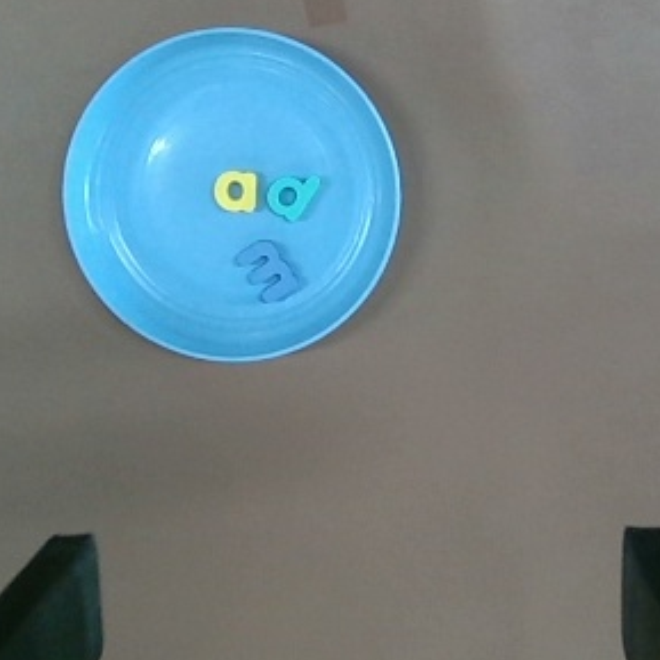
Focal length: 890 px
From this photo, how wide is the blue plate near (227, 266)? about 197 mm
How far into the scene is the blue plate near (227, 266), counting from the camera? about 545 mm
